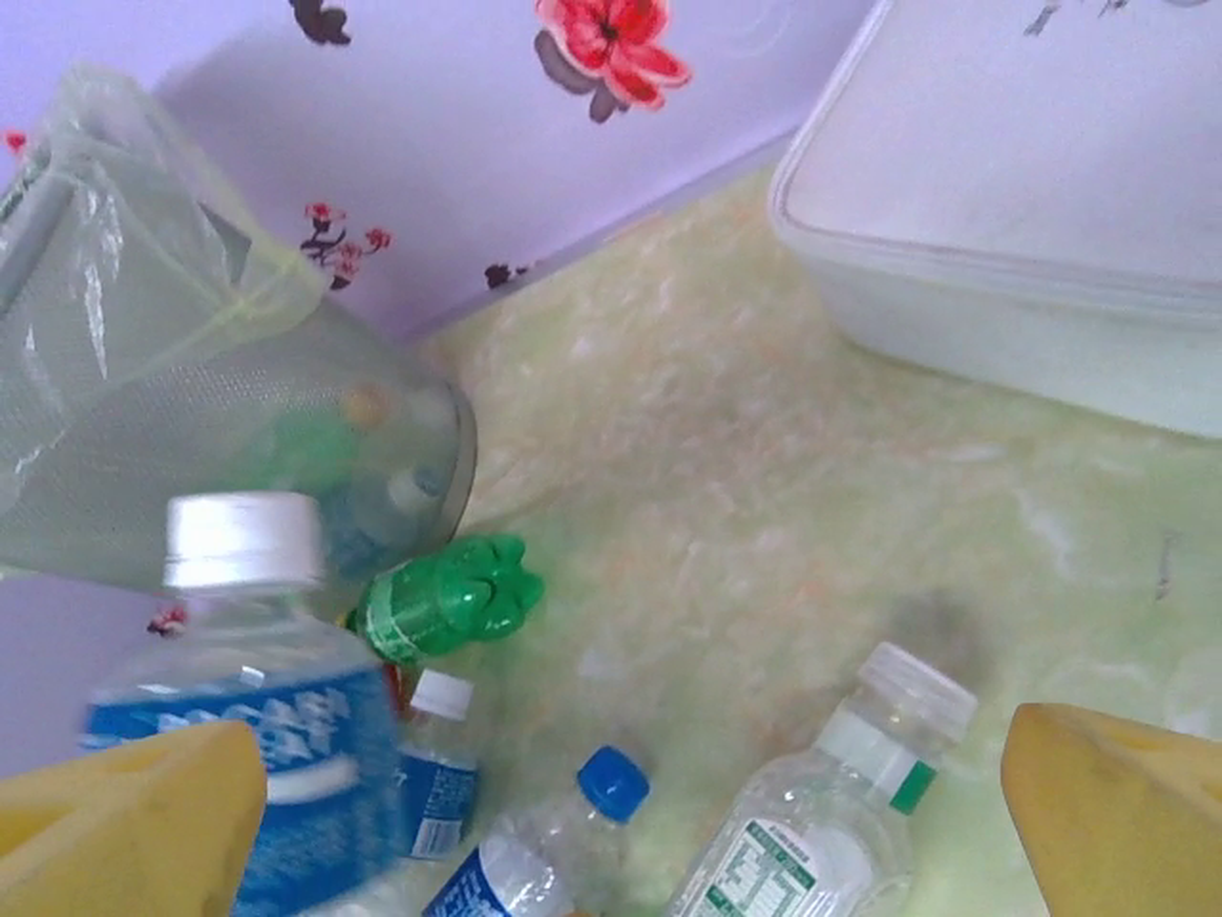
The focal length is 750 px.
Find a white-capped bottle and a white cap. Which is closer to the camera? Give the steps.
White-capped bottle: at (812, 839), depth ≈ 25.2 cm
White cap: at (231, 539), depth ≈ 17.0 cm
Compare the depths: 17.0 < 25.2
Answer: white cap
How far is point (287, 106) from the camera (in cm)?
50.1
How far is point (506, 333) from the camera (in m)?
0.579
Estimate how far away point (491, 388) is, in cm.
56.0
